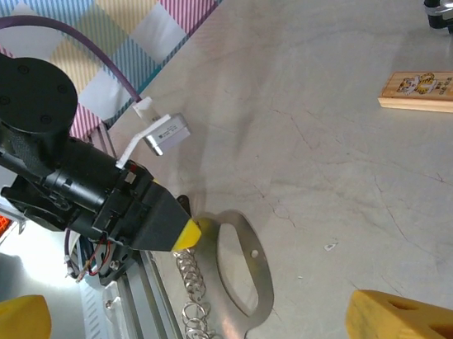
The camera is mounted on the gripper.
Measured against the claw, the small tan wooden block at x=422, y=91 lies right.
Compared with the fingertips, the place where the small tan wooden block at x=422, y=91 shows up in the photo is higher.
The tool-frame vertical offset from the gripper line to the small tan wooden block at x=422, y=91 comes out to 3 centimeters up.
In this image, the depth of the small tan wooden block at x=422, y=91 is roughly 26 centimeters.
